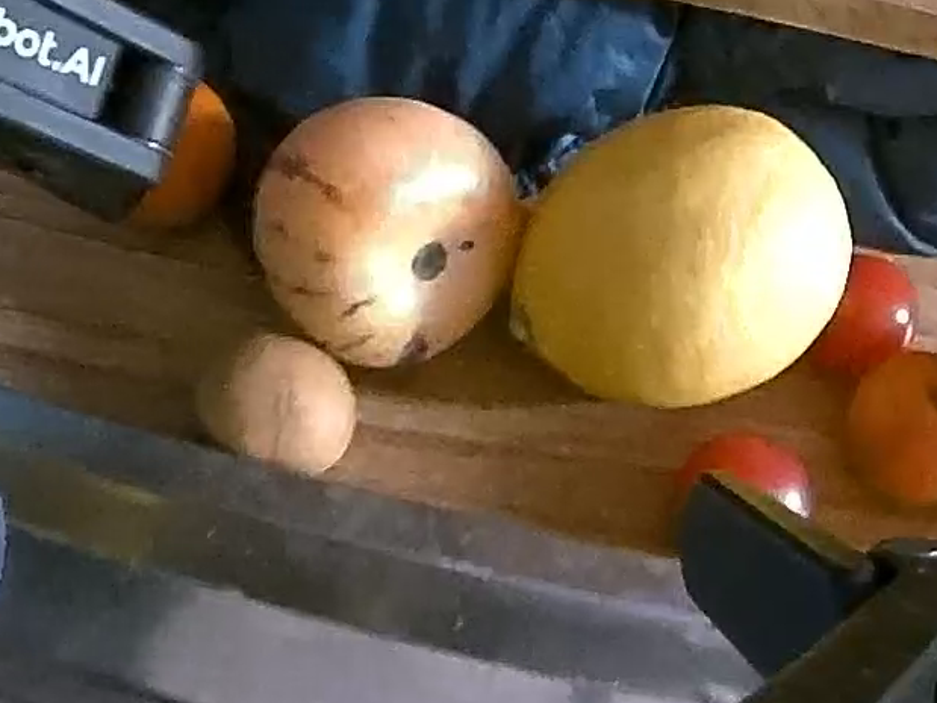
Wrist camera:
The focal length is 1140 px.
Would the gripper need to open less wide for the walnut than for the lemon?
yes
Would panning the wrist camera slightly left bring the metal tray located at x=88, y=458 nearer the image centre?
yes
Does nudging the pale streaked fruit located at x=386, y=231 on its left side, as the camera sees it, move it farther or closer, relative to the lemon?
closer
Reading the image from its top edge downward, does the walnut come before the pale streaked fruit located at x=386, y=231?
no
From the camera's viewpoint, should the lemon be moved left or right to close the sideways gap to the walnut?
left
If both sat the same distance from one lamp, which of the lemon or the walnut would cast the larger shadow?
the lemon
